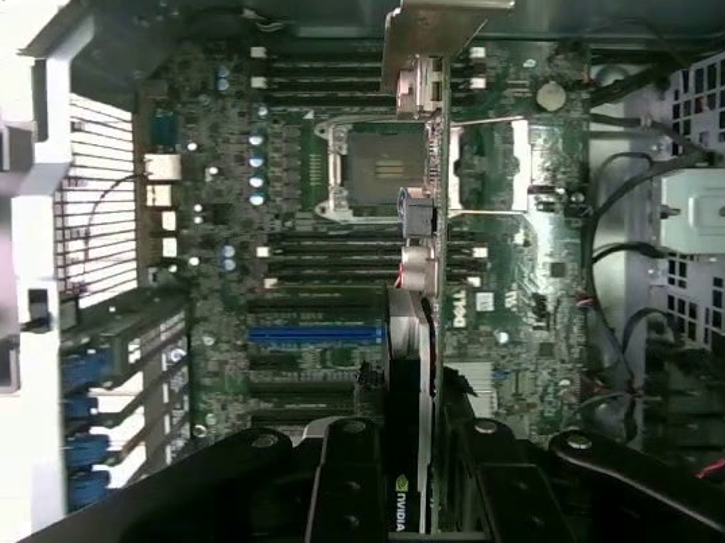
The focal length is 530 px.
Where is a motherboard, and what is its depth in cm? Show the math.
Position in the image: (283, 128)
Edges: (152, 236), (578, 236)
Size in the image = 578 - 152 = 426 px
Physical size ~ 29.7 cm
Depth = focal length * physical size / size in the image = 530 * 29.7 / 426 = 37.0 cm
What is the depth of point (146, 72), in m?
0.31
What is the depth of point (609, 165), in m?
0.39
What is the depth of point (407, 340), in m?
0.14
